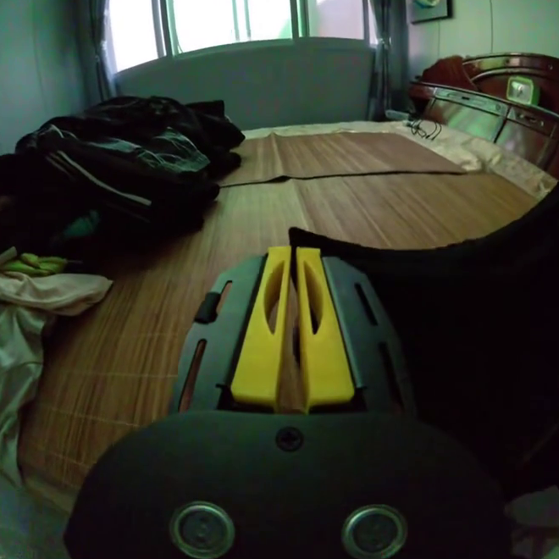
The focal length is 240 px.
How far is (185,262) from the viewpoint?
40.5 centimetres

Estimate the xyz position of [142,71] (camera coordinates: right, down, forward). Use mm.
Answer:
(-1135, -1622, 1255)

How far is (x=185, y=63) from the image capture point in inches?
50.60

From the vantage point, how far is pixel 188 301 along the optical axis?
34.1cm

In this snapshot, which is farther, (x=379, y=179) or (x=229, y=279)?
(x=379, y=179)

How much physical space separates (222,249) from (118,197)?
24.6cm

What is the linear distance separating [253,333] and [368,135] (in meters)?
1.24

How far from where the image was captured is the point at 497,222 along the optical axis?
16.67 inches

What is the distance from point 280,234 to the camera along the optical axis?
0.44 metres

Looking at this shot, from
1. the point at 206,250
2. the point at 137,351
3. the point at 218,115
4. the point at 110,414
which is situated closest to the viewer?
the point at 110,414

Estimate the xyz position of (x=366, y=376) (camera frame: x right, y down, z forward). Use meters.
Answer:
(0.026, 0.030, 0.067)

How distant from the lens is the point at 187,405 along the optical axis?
0.06 metres

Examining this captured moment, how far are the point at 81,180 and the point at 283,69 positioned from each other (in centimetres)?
181.2

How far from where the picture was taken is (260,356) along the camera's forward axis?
74mm

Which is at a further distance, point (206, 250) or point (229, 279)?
point (206, 250)

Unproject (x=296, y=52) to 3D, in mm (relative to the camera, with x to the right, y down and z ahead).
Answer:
(121, -1732, 1308)

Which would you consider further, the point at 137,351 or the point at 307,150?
the point at 307,150

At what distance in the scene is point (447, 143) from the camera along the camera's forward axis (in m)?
0.86

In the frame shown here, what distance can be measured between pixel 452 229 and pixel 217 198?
56.2 cm

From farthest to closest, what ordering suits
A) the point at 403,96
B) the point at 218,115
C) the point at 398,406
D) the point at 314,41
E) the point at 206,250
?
the point at 403,96
the point at 314,41
the point at 218,115
the point at 206,250
the point at 398,406

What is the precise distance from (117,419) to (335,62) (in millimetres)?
2292

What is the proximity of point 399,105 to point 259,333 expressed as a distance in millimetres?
2355

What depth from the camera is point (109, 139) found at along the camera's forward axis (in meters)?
0.41
